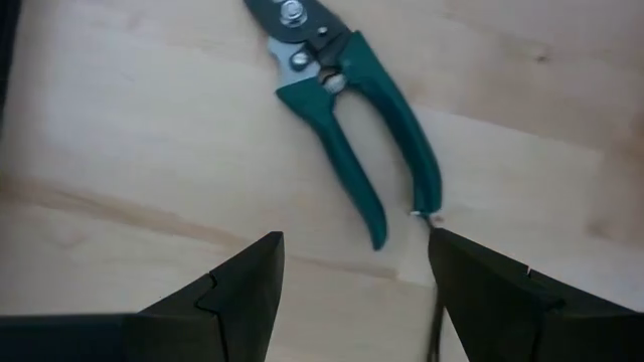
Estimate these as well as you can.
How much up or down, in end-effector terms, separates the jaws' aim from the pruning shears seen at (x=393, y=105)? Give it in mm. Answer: up: 38 millimeters
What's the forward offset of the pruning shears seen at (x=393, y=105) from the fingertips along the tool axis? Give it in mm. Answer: around 64 millimeters
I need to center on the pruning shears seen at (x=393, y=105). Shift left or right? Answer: right
